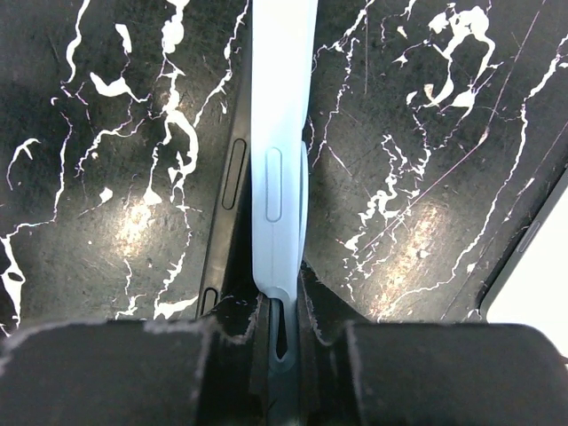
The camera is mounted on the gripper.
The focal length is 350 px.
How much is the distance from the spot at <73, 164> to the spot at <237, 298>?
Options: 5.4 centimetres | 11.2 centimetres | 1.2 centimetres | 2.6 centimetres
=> 11.2 centimetres
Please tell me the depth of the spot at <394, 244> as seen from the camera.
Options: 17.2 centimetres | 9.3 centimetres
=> 17.2 centimetres
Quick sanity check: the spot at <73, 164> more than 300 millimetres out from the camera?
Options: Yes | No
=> No
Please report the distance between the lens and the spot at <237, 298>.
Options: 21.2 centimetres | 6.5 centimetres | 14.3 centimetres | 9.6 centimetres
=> 9.6 centimetres
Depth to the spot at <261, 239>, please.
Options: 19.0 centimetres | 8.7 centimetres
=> 8.7 centimetres
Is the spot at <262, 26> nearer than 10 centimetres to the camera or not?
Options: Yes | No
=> Yes
